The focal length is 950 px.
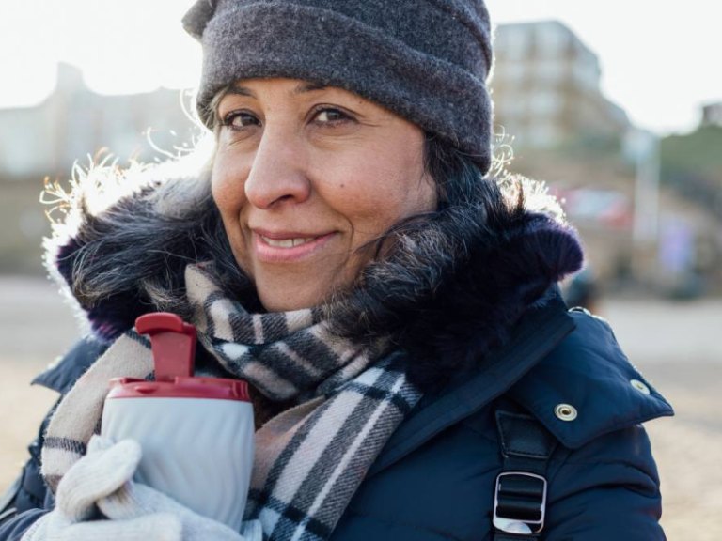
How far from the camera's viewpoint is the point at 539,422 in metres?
1.53

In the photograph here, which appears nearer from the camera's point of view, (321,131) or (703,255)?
(321,131)

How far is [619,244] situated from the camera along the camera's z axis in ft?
120

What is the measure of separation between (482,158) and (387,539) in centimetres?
80

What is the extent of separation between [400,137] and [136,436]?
29.9 inches

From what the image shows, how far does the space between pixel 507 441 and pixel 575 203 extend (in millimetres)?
39094

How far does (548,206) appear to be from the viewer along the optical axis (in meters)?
1.94

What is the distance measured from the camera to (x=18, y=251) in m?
41.5

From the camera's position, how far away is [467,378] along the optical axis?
1590 millimetres

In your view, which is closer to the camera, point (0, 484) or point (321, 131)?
point (321, 131)

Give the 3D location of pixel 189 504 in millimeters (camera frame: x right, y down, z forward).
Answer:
(-236, 323, 1296)

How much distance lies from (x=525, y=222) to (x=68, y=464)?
0.93 meters

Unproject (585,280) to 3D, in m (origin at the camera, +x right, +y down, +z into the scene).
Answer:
(2.38, 0.10, 10.22)

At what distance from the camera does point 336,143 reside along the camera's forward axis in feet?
5.55

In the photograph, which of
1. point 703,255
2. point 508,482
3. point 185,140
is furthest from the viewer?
point 703,255

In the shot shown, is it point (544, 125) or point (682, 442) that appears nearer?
point (682, 442)

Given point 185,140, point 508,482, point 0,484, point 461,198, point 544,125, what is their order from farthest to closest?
point 544,125
point 0,484
point 185,140
point 461,198
point 508,482

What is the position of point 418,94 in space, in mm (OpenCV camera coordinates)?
(105, -320, 1729)

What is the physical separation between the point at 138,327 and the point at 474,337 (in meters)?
0.56

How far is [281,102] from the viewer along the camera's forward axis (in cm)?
170

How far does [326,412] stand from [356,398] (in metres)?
0.06

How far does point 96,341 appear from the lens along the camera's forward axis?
1955mm

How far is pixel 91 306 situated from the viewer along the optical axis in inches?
74.1
